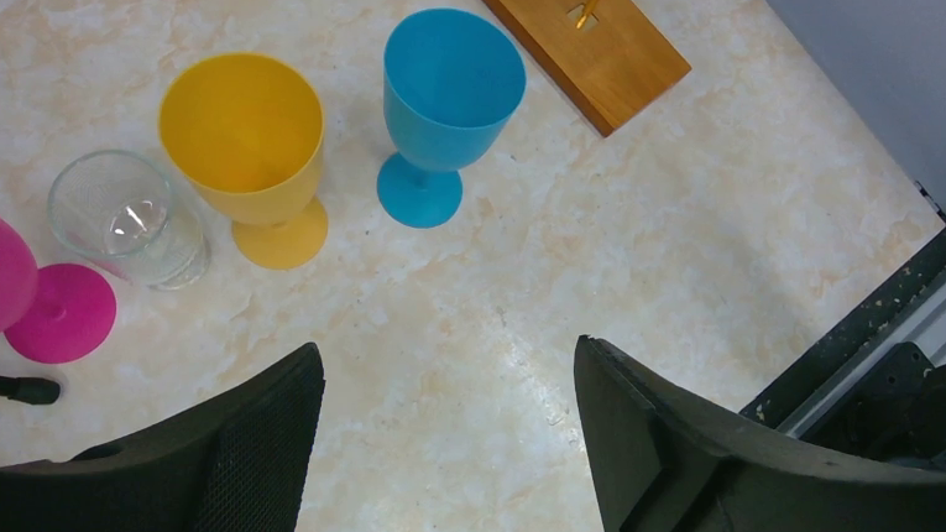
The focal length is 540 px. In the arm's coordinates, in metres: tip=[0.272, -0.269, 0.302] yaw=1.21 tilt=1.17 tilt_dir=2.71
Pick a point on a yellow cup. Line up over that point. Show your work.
Yellow cup: at (240, 115)
Going straight down, the gripper lands at: (390, 412)
Offset right in the image ≈ -0.106 m
Offset up in the image ≈ 0.165 m
Image right, in the arm's axes = (cos(yaw), sin(yaw)) = (cos(1.21), sin(1.21)) = (0.353, 0.936)
Image up, in the arm's axes = (-sin(yaw), cos(yaw)) = (-0.936, 0.353)
Move = offset right × image right + offset up × image up = -0.106 × (0.353, 0.936) + 0.165 × (-0.936, 0.353) = (-0.192, -0.041) m
Target = tip + move = (0.272, -0.269) + (-0.192, -0.041) = (0.080, -0.310) m
Distance to move = √((-0.192)² + (-0.041)²) = 0.196 m
Lined up to begin with (within 0.02 m)? 0.196 ≥ 0.02, so no
